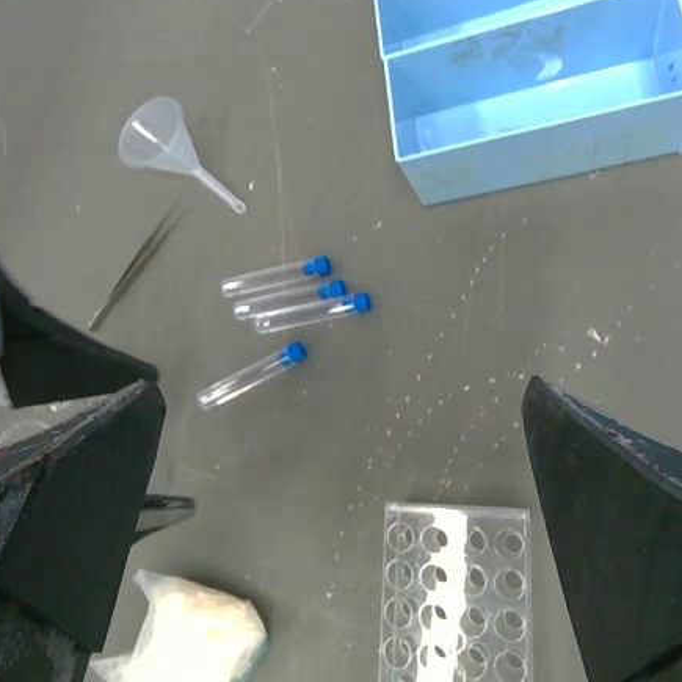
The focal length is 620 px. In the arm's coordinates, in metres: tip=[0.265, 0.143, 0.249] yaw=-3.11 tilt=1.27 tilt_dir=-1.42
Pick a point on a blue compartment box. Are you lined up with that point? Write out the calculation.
Blue compartment box: at (585, 85)
Going straight down, the gripper lands at: (481, 486)
Offset right in the image ~ 0.089 m
Offset up in the image ~ 0.252 m
Image right, in the arm's axes = (cos(yaw), sin(yaw)) = (cos(-3.11), sin(-3.11)) = (-1.000, -0.032)
Image up, in the arm's axes = (-sin(yaw), cos(yaw)) = (0.032, -1.000)
Move = offset right * image right + offset up * image up = 0.089 * (-1.000, -0.032) + 0.252 * (0.032, -1.000) = (-0.081, -0.255) m
Goal = tip + move = (0.265, 0.143) + (-0.081, -0.255) = (0.184, -0.112) m
Length of the move = sqrt((-0.081)**2 + (-0.255)**2) = 0.268 m
Lined up (within 0.02 m)? 0.268 >= 0.02, so no
